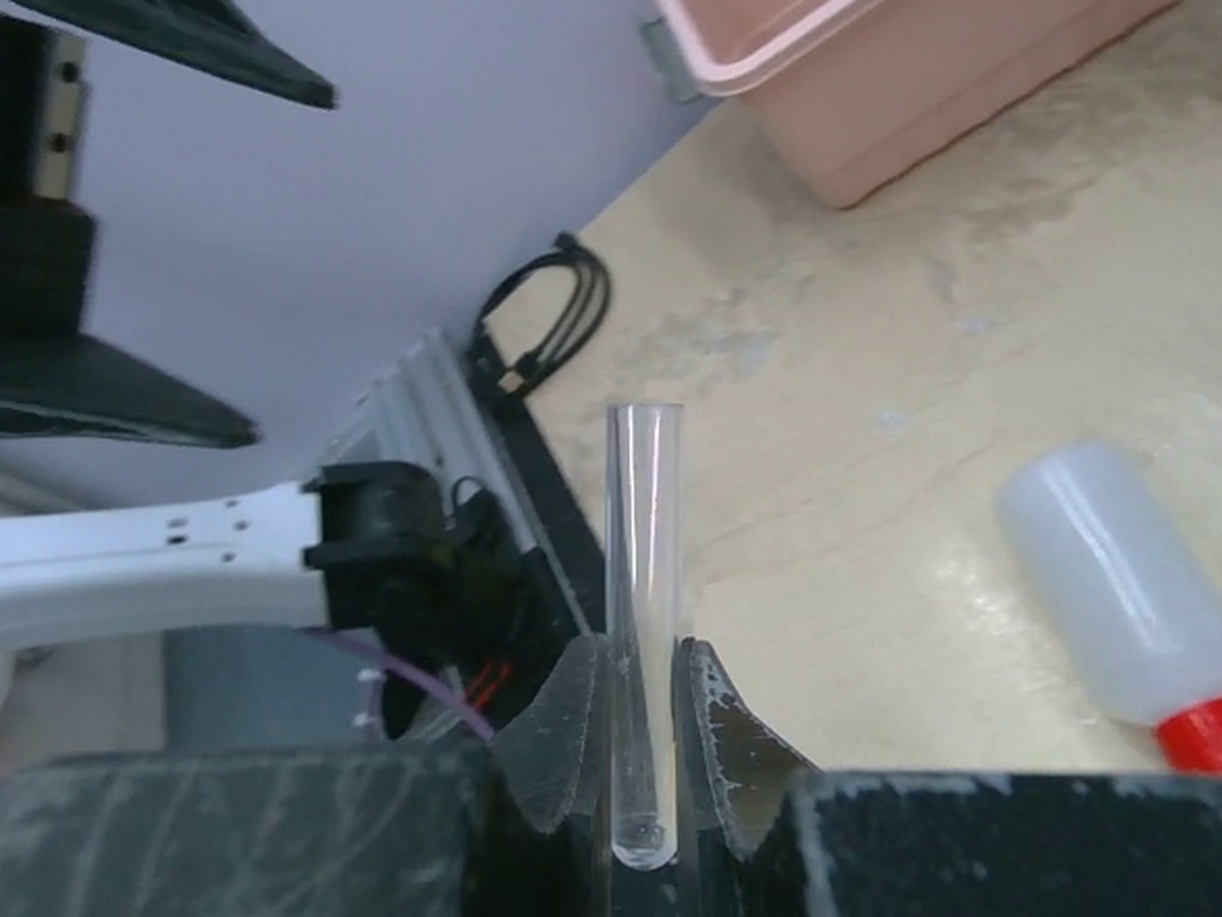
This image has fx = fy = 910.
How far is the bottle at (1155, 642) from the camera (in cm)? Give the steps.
Physical size: about 6.1 cm
Endpoints: (1096, 699), (1213, 587)
Size in the image = sqrt((1213 - 1096)^2 + (699 - 587)^2) = 162 px
Distance from the camera = focal length * physical size / size in the image = 910 * 6.1 / 162 = 34.3 cm
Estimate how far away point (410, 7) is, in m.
0.602
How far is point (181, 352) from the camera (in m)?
0.684
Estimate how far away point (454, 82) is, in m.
0.644
